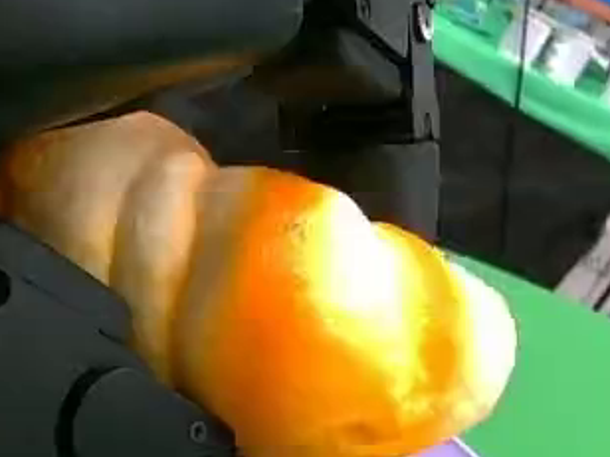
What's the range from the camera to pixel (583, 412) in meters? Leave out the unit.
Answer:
0.432
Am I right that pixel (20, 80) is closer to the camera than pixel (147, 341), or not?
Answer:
yes
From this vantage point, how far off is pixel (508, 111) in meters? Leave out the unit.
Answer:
0.953
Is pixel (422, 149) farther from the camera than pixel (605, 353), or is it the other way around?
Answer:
pixel (605, 353)
